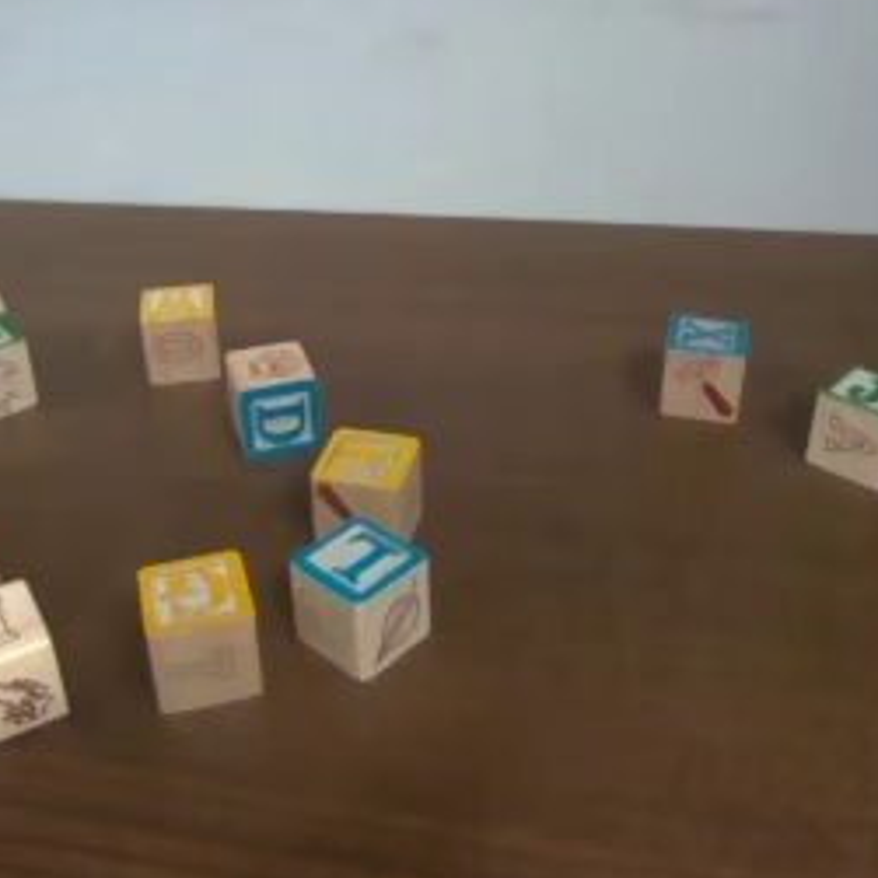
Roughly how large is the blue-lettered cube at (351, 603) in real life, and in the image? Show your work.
Actual span ≈ 4.3 cm
Endpoints: (306, 639), (419, 550)
Apparent span = √((419 − 306)² + (639 − 550)²) = 144 px
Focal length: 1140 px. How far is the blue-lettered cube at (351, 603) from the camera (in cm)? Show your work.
Depth = focal length × actual span ÷ apparent span = 1140 × 4.3 ÷ 144 = 34.0 cm
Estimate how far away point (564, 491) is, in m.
0.416
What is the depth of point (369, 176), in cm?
64.0
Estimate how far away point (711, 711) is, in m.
0.321
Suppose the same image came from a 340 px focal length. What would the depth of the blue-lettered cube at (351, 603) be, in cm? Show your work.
Depth = focal length × actual span ÷ apparent span = 340 × 4.3 ÷ 144 = 10.2 cm
